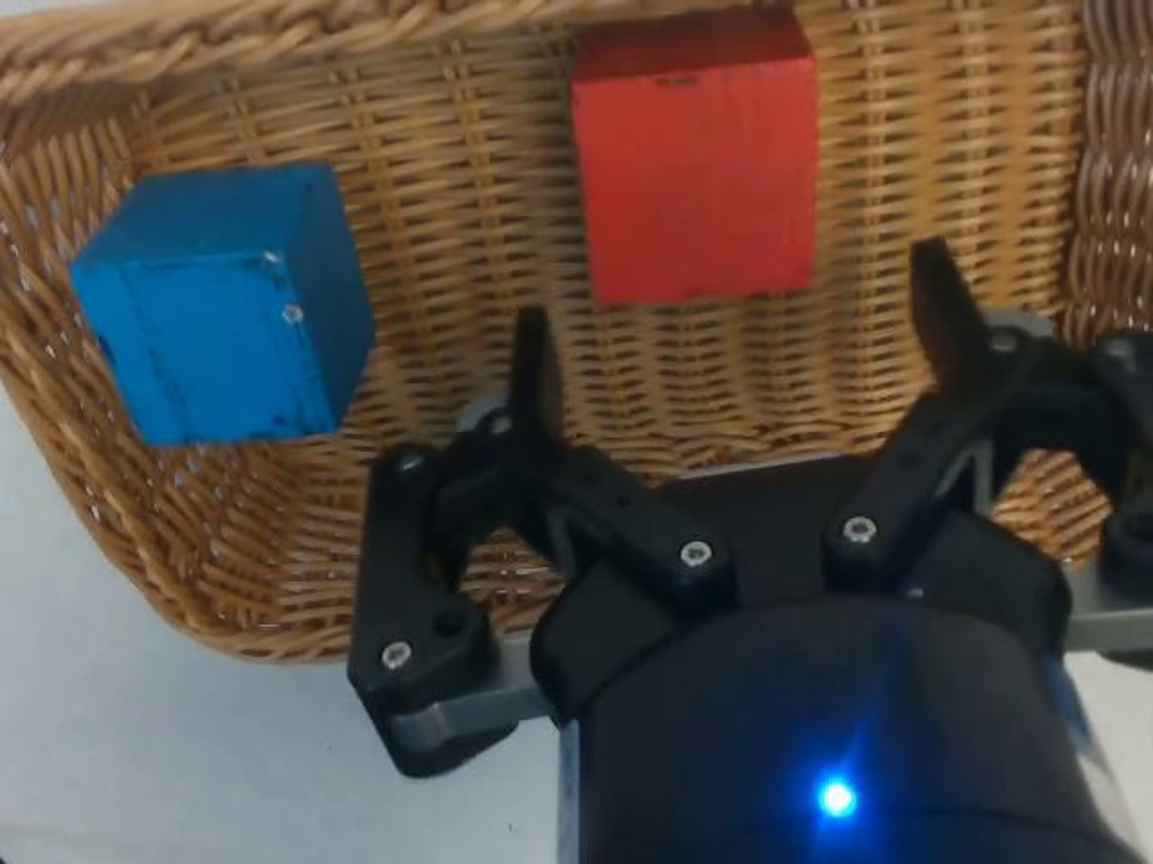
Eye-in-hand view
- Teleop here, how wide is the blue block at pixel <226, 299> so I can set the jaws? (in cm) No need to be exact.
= 7
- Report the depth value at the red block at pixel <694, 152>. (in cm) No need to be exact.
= 23
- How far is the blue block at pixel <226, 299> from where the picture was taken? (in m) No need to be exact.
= 0.24
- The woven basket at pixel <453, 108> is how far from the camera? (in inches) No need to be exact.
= 11
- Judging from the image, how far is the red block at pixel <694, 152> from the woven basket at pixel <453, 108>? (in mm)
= 76
